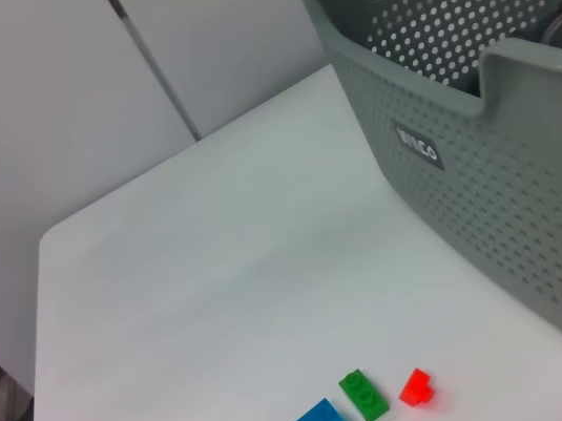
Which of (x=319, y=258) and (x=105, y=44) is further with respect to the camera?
(x=105, y=44)

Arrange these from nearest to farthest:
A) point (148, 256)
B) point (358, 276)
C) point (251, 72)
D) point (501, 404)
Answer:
point (501, 404), point (358, 276), point (148, 256), point (251, 72)

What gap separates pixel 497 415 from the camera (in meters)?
0.34

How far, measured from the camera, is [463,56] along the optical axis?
21.59 inches

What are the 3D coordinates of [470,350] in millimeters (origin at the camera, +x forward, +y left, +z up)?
(377, -112, -83)

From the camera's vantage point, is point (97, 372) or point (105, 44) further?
point (105, 44)

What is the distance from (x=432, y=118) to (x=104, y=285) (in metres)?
0.40

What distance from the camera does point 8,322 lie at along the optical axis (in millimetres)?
834

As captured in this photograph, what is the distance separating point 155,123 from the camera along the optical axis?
764 millimetres

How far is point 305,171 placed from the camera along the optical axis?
61.9 cm

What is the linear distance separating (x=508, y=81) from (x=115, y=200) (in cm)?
59.7

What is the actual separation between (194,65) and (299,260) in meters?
0.33

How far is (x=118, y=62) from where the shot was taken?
0.72 m

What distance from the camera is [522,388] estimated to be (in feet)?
1.13

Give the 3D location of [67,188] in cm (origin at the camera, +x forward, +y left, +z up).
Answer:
(77.0, 25.5, 2.6)

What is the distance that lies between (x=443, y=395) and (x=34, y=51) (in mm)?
551

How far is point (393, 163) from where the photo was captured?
0.46 meters

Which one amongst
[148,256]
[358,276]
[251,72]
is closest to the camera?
[358,276]

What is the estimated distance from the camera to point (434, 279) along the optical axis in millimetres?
432

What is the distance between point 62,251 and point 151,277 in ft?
0.58

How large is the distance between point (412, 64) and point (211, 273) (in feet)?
0.82

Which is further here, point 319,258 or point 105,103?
point 105,103

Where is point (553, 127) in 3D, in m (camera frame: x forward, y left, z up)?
(0.238, -0.102, 0.031)
